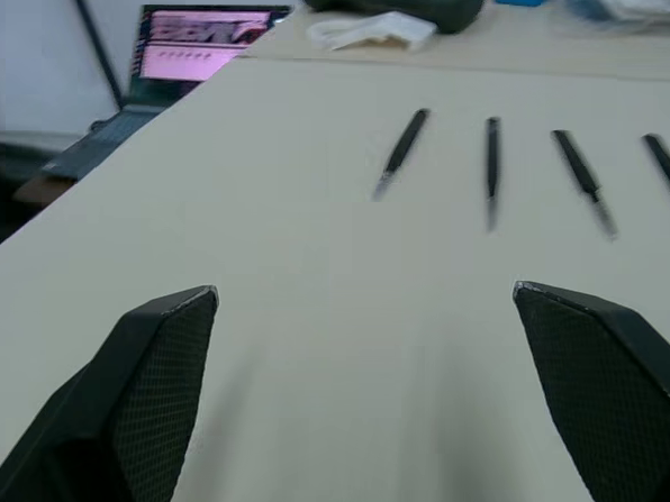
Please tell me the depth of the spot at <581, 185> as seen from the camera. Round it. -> Roughly 25cm.
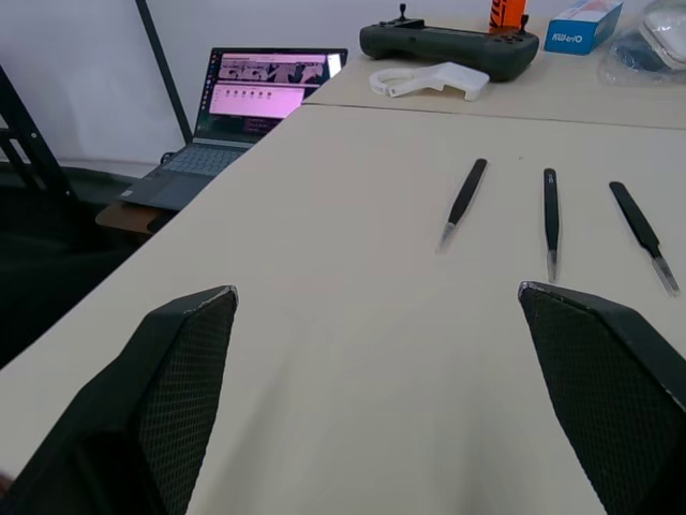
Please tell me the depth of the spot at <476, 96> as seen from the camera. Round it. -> Roughly 42cm.
